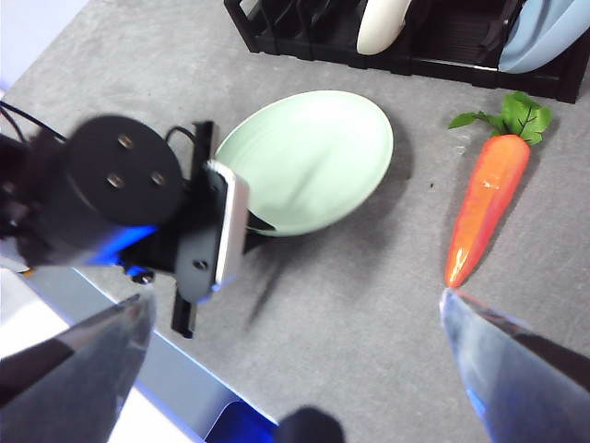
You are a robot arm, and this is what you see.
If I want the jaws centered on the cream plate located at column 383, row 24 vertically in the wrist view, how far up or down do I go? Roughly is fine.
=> 102 millimetres up in the tool frame.
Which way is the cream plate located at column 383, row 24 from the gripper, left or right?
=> Right, no doubt.
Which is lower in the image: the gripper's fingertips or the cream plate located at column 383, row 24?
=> In the image, the gripper's fingertips appear lower than the cream plate located at column 383, row 24.
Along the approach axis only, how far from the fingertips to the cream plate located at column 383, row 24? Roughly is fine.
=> I'd say 311 millimetres.
